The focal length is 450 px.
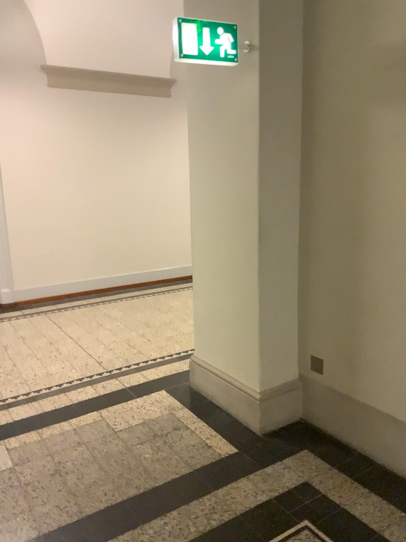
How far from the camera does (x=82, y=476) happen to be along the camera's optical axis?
2.37 meters

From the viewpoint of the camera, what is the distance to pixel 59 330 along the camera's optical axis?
15.2 ft

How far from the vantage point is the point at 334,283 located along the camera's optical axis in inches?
102

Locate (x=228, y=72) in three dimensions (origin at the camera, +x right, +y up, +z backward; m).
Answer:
(0.16, 1.16, -2.68)

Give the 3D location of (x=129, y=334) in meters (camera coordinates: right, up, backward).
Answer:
(-0.73, -0.70, -4.48)

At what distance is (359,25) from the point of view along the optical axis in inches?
87.5

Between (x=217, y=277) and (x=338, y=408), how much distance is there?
1103 mm

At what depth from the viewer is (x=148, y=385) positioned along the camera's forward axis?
3426 millimetres

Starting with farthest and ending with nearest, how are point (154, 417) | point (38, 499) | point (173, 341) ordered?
point (173, 341) > point (154, 417) > point (38, 499)

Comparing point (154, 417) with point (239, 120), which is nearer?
point (239, 120)

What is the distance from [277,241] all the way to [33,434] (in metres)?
1.93

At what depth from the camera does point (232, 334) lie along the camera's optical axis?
2953mm

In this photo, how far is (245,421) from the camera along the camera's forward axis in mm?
2848

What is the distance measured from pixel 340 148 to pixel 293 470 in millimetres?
1745

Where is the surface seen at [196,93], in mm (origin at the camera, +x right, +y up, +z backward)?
(-35, 1109, -2891)

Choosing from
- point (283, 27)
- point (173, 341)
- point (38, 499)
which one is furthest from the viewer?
point (173, 341)

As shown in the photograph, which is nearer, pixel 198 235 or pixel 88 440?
pixel 88 440

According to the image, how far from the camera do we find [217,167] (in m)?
2.87

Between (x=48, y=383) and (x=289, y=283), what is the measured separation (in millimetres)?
2064

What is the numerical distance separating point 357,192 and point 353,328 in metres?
0.75

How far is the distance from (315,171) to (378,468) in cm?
165

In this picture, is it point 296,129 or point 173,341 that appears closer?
point 296,129

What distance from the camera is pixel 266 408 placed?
274cm
